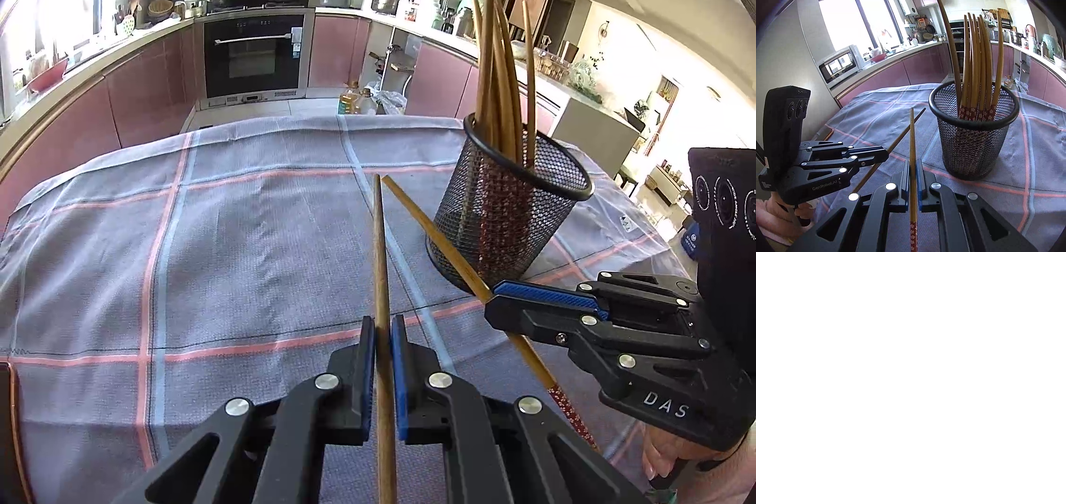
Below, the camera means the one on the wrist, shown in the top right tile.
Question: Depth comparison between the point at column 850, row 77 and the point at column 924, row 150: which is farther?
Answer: point at column 850, row 77

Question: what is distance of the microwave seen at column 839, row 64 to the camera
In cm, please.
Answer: 66.0

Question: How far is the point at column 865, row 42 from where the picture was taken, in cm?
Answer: 123.8

